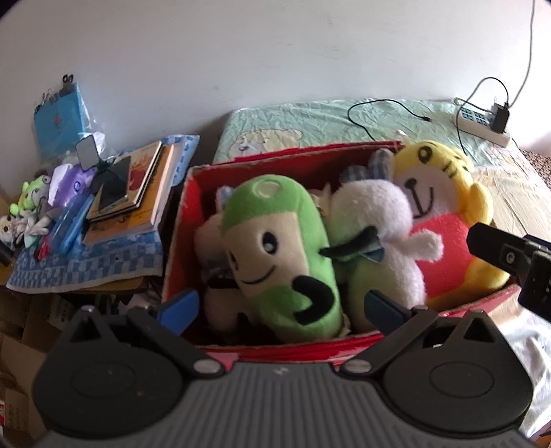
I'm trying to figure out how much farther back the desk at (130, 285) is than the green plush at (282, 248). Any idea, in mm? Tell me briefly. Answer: 190 mm more distance.
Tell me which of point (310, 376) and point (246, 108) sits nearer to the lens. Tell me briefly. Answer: Going with point (310, 376).
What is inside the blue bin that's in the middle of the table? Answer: The bin in the middle is red, not blue, and it holds stuffed toys.
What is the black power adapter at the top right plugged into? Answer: A white power strip
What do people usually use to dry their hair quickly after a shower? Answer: A hair dryer
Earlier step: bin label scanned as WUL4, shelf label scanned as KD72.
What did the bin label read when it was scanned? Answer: The bin label read WUL4.
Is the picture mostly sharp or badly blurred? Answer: Mostly sharp
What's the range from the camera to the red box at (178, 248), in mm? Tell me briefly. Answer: 202 mm from the camera.
